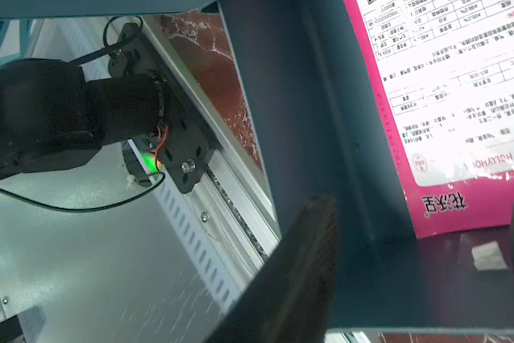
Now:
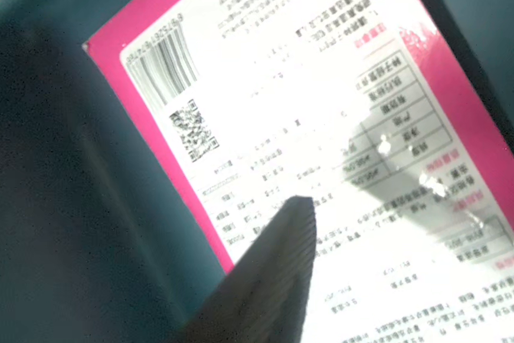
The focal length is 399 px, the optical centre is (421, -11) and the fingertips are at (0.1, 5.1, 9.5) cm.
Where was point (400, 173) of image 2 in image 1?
[492, 17]
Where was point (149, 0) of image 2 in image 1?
out of view
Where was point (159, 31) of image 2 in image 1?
out of view
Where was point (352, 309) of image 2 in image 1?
[446, 98]
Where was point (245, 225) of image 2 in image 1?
[393, 43]
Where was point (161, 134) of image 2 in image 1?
out of view
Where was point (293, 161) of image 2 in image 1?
[432, 4]
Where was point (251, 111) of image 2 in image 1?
out of view
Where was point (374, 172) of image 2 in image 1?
[478, 15]
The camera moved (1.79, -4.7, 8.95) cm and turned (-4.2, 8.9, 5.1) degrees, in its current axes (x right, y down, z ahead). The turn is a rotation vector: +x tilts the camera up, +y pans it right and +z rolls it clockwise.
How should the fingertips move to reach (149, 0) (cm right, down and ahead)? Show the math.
Same point in image 1: out of view, so can't triangulate
Estimated depth ≈ 11.9 cm
Right of the camera = (x − centre x) × depth ÷ focal length = (149 − 421) × 11.9 ÷ 399 = -8.1 cm
Down from the camera = (y − centre y) × depth ÷ focal length = (0 − (-11)) × 11.9 ÷ 399 = 0.3 cm
Offset = (right, down, depth) − fingertips = (-8.1, 0.3, 11.9) − (0.1, 5.1, 9.5) = (-8.2, -4.8, 2.4) cm
Between the fingers? no
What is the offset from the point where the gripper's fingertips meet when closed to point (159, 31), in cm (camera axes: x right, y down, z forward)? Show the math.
Same point in image 1: out of view, so can't triangulate
Estimated depth ≈ 12.0 cm
Right of the camera = (x − centre x) × depth ÷ focal length = (159 − 421) × 12.0 ÷ 399 = -7.9 cm
Down from the camera = (y − centre y) × depth ÷ focal length = (31 − (-11)) × 12.0 ÷ 399 = 1.3 cm
Offset = (right, down, depth) − fingertips = (-7.9, 1.3, 12.0) − (0.1, 5.1, 9.5) = (-8.0, -3.8, 2.5) cm
Between the fingers? no
